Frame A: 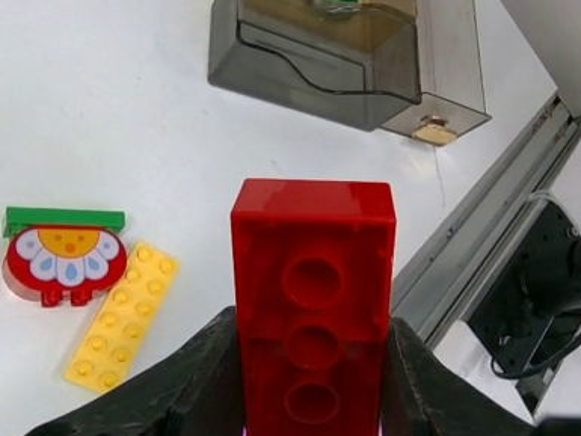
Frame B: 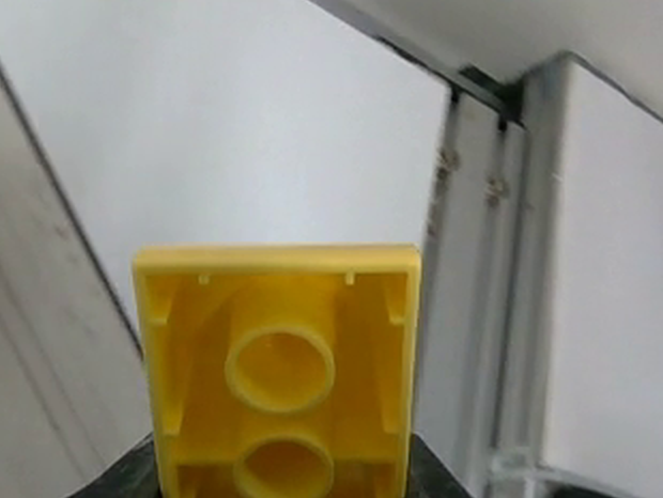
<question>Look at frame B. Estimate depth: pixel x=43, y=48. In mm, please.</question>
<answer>Maybe 266 millimeters.</answer>
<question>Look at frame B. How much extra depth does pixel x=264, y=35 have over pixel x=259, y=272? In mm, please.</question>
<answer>Pixel x=264, y=35 is 212 millimeters farther back.</answer>
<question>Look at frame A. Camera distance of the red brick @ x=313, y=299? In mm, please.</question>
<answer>Its depth is about 124 millimeters.</answer>
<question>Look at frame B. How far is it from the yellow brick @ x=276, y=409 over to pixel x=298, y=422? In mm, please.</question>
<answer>Roughly 6 millimeters.</answer>
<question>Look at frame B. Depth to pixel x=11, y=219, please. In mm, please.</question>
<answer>Approximately 244 millimeters.</answer>
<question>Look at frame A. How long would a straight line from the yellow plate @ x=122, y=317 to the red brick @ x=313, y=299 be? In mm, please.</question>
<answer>Best guess: 270 millimeters.</answer>
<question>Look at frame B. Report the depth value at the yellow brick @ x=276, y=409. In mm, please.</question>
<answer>Around 109 millimeters.</answer>
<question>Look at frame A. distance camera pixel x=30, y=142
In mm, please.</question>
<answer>Roughly 384 millimeters from the viewpoint.</answer>
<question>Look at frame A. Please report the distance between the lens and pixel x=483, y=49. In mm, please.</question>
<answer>Somewhere near 648 millimeters.</answer>
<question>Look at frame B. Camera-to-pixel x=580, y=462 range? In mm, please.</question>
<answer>Pixel x=580, y=462 sits about 325 millimeters away.</answer>
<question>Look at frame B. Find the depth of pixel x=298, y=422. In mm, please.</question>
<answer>Around 113 millimeters.</answer>
